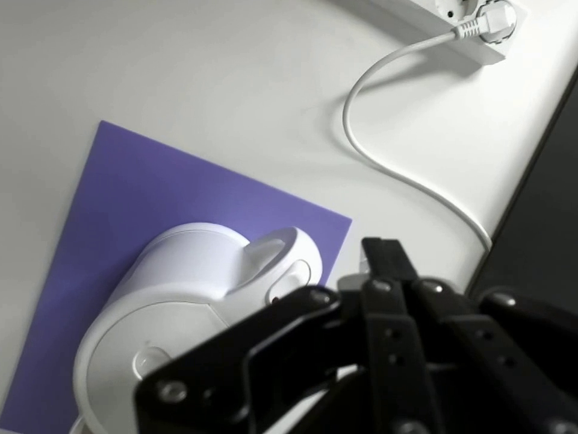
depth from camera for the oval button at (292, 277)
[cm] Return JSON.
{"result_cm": 28.3}
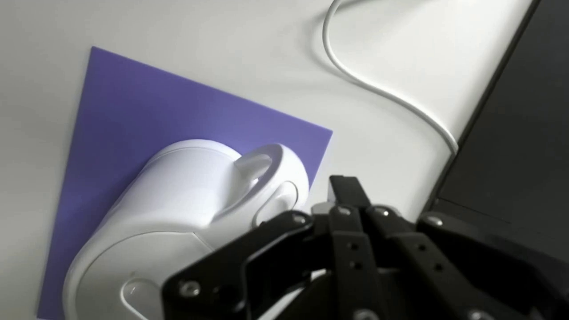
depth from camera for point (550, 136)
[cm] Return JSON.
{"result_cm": 39.6}
